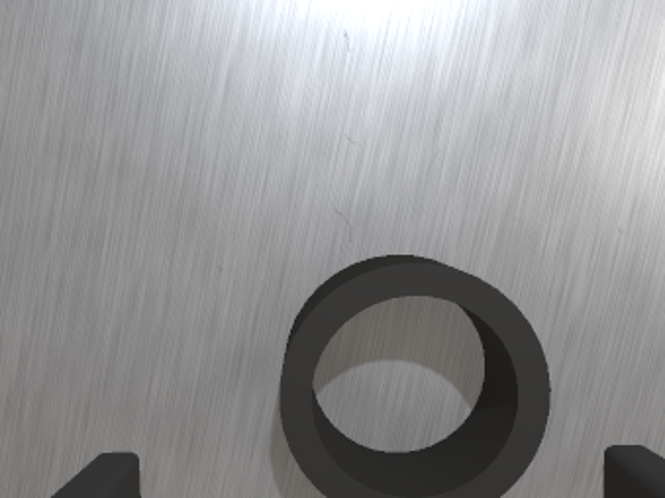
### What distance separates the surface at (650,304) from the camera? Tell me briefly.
It's roughly 0.300 m from the lens.

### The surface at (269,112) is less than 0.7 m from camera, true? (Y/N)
Y

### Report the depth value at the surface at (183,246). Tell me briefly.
Its depth is about 0.291 m.

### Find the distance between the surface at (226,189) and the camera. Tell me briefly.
Looks like 0.290 m.

